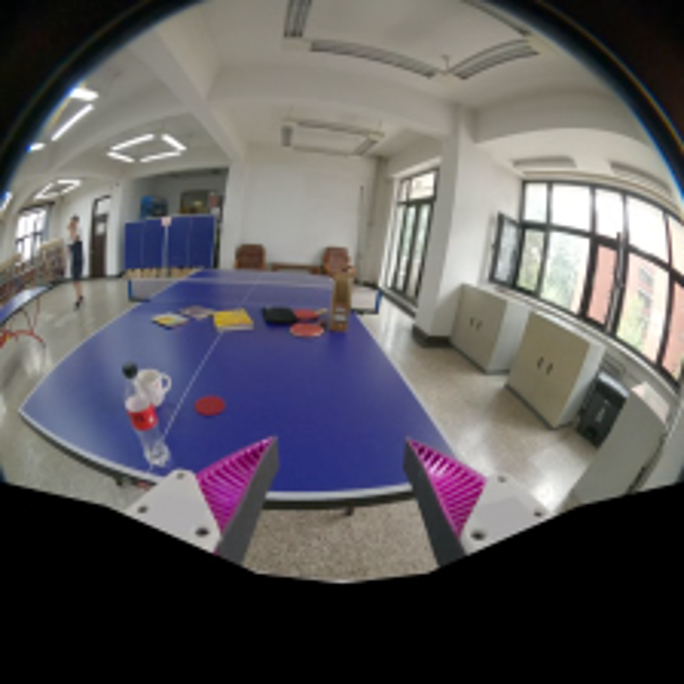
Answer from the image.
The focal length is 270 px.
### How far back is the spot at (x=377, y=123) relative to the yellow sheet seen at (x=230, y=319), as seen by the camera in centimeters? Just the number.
241

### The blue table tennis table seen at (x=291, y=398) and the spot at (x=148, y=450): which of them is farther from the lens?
blue table tennis table seen at (x=291, y=398)

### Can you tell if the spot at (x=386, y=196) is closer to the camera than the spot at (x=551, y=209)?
No

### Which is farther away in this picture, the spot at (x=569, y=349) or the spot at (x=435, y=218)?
spot at (x=435, y=218)

